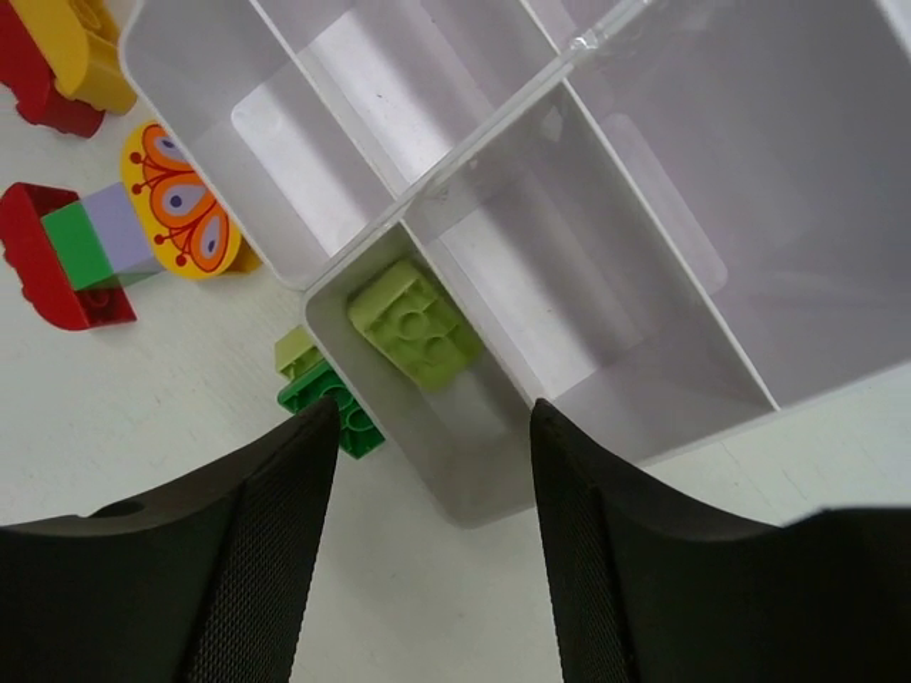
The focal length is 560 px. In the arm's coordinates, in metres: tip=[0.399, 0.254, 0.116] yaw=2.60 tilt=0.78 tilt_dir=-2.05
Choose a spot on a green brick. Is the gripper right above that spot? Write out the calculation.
Green brick: at (67, 226)
Spot straight below the gripper: (451, 369)
Gap right in the picture ~ -0.154 m
Gap up in the picture ~ 0.056 m
Picture right, in the arm's axes = (cos(yaw), sin(yaw)) = (cos(2.60), sin(2.60)) = (-0.857, 0.516)
Picture up, in the arm's axes = (-sin(yaw), cos(yaw)) = (-0.516, -0.857)
Move = gap right * picture right + gap up * picture up = -0.154 * (-0.857, 0.516) + 0.056 * (-0.516, -0.857) = (0.103, -0.127) m
New position = tip + move = (0.399, 0.254) + (0.103, -0.127) = (0.502, 0.127) m
Distance to move = sqrt(0.103**2 + (-0.127)**2) = 0.164 m
Lined up (within 0.02 m)? 0.164 >= 0.02, so no
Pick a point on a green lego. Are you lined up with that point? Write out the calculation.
Green lego: at (403, 313)
Spot straight below the gripper: (451, 369)
Gap right in the picture ~ -0.018 m
Gap up in the picture ~ 0.023 m
Picture right, in the arm's axes = (cos(yaw), sin(yaw)) = (cos(2.60), sin(2.60)) = (-0.857, 0.516)
Picture up, in the arm's axes = (-sin(yaw), cos(yaw)) = (-0.516, -0.857)
Move = gap right * picture right + gap up * picture up = -0.018 * (-0.857, 0.516) + 0.023 * (-0.516, -0.857) = (0.004, -0.029) m
New position = tip + move = (0.399, 0.254) + (0.004, -0.029) = (0.403, 0.225) m
Distance to move = sqrt(0.004**2 + (-0.029)**2) = 0.029 m
Lined up (within 0.02 m)? 0.029 >= 0.02, so no
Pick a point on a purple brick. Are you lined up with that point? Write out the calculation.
Purple brick: at (116, 221)
Spot straight below the gripper: (451, 369)
Gap right in the picture ~ -0.133 m
Gap up in the picture ~ 0.059 m
Picture right, in the arm's axes = (cos(yaw), sin(yaw)) = (cos(2.60), sin(2.60)) = (-0.857, 0.516)
Picture up, in the arm's axes = (-sin(yaw), cos(yaw)) = (-0.516, -0.857)
Move = gap right * picture right + gap up * picture up = -0.133 * (-0.857, 0.516) + 0.059 * (-0.516, -0.857) = (0.084, -0.119) m
New position = tip + move = (0.399, 0.254) + (0.084, -0.119) = (0.483, 0.135) m
Distance to move = sqrt(0.084**2 + (-0.119)**2) = 0.146 m
Lined up (within 0.02 m)? 0.146 >= 0.02, so no
